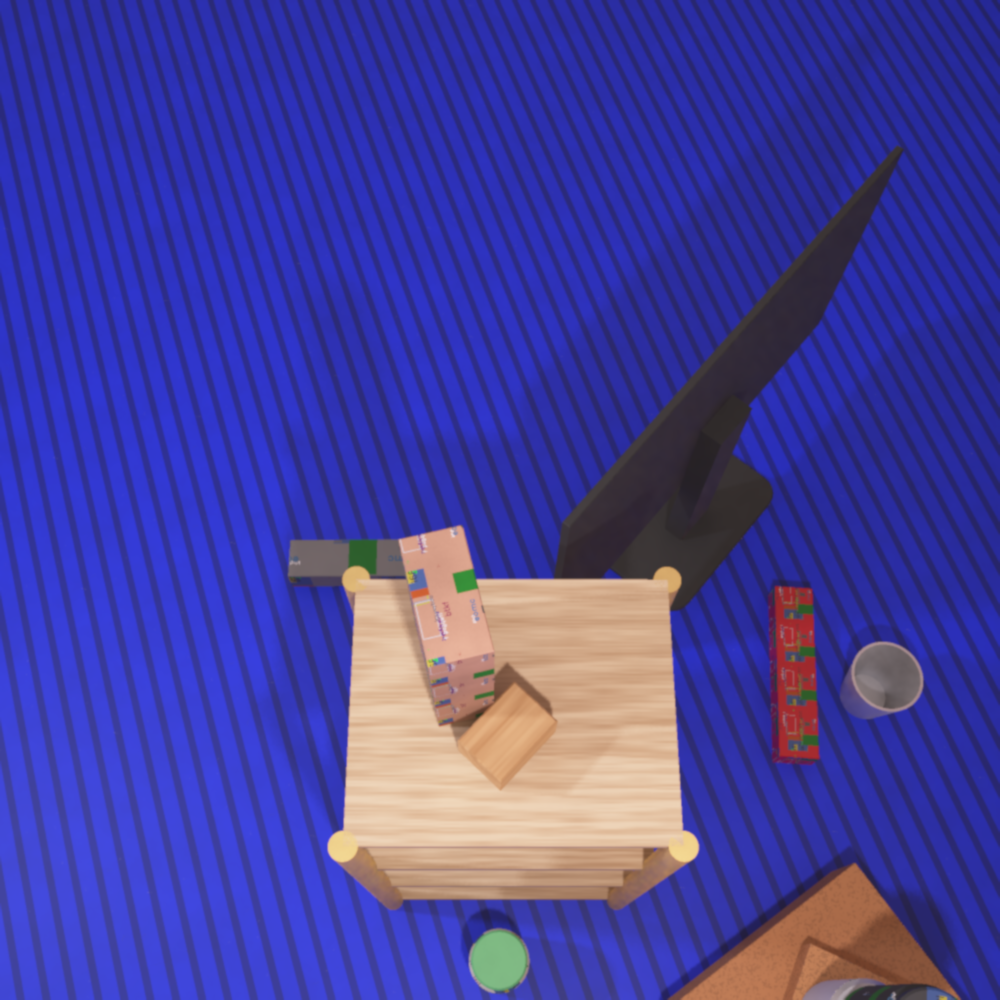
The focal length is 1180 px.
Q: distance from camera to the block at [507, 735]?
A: 0.83 m.
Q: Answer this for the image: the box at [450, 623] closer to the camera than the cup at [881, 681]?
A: Yes.
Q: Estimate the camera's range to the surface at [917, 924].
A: 1.28 m.
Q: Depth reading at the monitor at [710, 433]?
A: 1.20 m.
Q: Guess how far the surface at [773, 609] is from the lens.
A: 1.39 m.
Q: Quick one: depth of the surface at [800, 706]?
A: 1.33 m.
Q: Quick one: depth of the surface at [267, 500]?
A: 1.47 m.
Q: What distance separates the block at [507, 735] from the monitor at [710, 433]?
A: 0.48 m.
